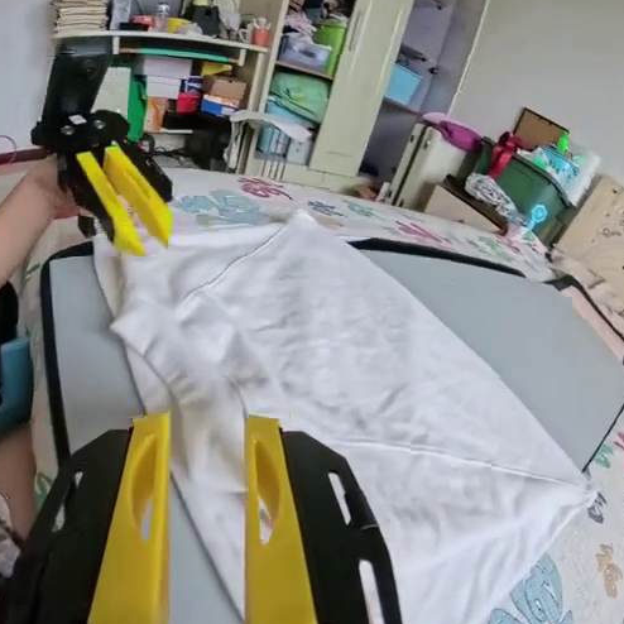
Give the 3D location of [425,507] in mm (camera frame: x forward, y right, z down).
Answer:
(321, 125, 183)

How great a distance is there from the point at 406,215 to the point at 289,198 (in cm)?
58.3

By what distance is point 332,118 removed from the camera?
10.809 ft

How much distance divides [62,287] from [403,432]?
0.46 m

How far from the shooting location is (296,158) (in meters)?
3.50

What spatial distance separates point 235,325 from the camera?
1.390 ft

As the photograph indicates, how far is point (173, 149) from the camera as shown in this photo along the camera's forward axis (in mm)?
3378

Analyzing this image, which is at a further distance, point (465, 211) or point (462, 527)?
point (465, 211)

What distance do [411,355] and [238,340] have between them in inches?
9.61

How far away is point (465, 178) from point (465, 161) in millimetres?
373

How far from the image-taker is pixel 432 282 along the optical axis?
84.6 centimetres

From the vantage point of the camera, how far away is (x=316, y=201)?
1.14 m

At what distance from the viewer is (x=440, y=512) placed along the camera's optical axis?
323mm

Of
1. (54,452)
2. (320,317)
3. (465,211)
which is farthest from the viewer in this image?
(465,211)

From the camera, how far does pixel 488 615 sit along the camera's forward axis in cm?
28.1

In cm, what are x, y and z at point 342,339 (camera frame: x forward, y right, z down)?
(46.8, 4.0, 3.4)

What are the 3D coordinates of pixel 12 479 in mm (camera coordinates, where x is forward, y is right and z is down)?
(415, -517, 264)

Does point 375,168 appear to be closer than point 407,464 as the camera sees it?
No

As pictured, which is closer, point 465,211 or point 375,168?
point 465,211

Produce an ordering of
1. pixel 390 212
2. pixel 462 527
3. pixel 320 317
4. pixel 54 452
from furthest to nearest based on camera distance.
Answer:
pixel 390 212 > pixel 320 317 > pixel 462 527 > pixel 54 452

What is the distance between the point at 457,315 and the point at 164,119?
327.9 centimetres

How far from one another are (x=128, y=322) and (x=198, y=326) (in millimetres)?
83

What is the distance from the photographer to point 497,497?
0.36 meters
